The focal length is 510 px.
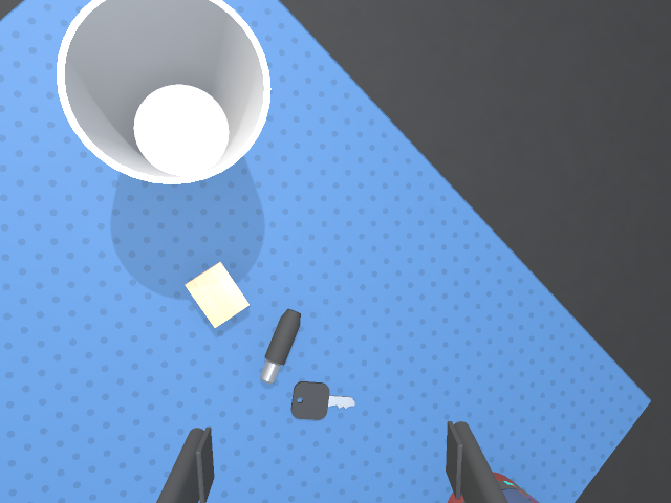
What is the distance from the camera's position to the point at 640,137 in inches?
57.63

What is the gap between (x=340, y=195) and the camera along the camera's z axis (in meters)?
0.339

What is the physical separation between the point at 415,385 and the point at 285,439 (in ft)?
0.315

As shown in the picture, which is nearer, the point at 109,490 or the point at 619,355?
the point at 109,490

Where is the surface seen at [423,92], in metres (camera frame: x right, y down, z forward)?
(0.226, -0.410, 1.308)

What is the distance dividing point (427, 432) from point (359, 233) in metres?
0.148

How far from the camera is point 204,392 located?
32.0 cm

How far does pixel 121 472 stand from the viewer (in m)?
0.309

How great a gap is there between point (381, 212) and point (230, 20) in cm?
16.1

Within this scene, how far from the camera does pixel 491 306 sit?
14.41 inches

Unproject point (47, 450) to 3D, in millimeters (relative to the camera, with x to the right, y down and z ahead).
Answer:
(-170, 118, 300)

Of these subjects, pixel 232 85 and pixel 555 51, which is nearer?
pixel 232 85

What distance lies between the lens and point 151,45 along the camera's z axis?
262mm

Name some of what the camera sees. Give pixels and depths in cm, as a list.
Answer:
- block (217,294): 30.8 cm
- plug (280,345): 31.7 cm
- cup (164,86): 30.9 cm
- key (316,400): 33.4 cm

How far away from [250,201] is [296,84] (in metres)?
0.083

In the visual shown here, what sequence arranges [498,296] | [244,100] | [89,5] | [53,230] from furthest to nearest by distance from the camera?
1. [498,296]
2. [53,230]
3. [244,100]
4. [89,5]

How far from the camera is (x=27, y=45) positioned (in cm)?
29.5

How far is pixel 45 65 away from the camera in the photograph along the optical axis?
11.71 inches
